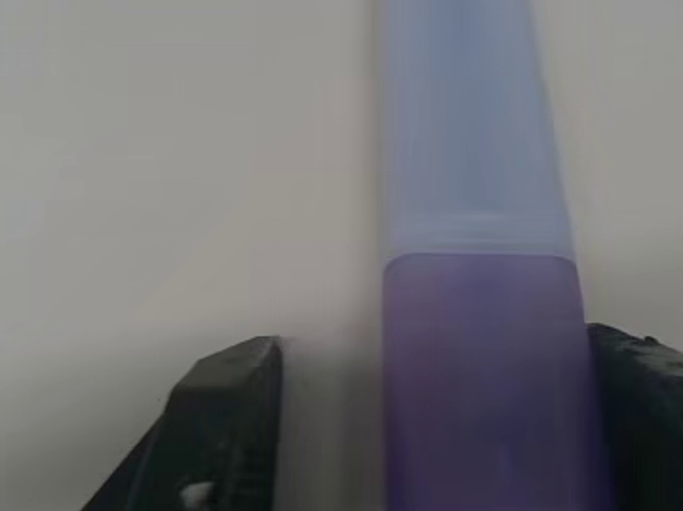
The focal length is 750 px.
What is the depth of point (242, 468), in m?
0.077
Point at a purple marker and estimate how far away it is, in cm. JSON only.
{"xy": [491, 415], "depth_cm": 8.7}
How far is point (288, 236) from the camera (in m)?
0.115
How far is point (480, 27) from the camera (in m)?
0.122
